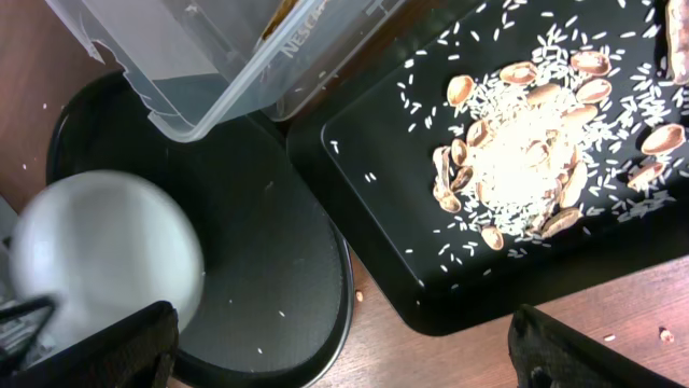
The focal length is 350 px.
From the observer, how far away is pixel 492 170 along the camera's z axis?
24.1cm

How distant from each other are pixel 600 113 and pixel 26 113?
546 mm

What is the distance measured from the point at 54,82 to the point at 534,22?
44.3 centimetres

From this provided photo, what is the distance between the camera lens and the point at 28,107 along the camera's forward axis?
38.6cm

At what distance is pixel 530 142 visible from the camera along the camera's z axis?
0.227m

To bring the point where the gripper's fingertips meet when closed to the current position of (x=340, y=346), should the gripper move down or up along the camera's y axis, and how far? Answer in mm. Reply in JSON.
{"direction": "down", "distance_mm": 106}

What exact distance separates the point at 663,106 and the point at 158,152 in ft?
1.270

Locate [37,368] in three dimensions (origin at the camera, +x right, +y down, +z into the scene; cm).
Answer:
(-5.3, 3.1, 6.1)

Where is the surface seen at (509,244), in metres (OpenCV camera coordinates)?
(0.123, 0.037, 0.254)

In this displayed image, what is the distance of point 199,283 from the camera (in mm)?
361

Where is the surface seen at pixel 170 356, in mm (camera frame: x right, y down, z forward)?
(-46, 44, 93)

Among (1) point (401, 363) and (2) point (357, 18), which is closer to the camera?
(2) point (357, 18)

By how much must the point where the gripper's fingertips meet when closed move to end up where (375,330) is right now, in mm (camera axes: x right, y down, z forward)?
(32, 93, 230)

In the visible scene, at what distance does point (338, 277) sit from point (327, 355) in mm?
81

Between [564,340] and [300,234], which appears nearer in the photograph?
[564,340]

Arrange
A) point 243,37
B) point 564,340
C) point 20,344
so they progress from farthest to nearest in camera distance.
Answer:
1. point 20,344
2. point 243,37
3. point 564,340

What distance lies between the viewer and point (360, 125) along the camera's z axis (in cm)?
26.2

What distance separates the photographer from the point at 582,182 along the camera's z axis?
0.737 ft

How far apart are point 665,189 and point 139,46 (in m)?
0.332

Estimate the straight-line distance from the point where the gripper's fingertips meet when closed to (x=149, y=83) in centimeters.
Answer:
18.1

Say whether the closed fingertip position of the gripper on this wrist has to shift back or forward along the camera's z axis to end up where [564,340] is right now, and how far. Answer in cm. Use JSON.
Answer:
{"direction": "back", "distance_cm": 2.2}

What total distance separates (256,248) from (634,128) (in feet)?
0.989

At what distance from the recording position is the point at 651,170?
21.1 centimetres

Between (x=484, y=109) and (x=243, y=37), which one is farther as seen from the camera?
(x=243, y=37)

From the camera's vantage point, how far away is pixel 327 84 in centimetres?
25.8

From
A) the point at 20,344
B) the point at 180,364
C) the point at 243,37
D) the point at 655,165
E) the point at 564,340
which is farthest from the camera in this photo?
the point at 180,364

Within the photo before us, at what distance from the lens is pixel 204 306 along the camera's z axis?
39.0cm
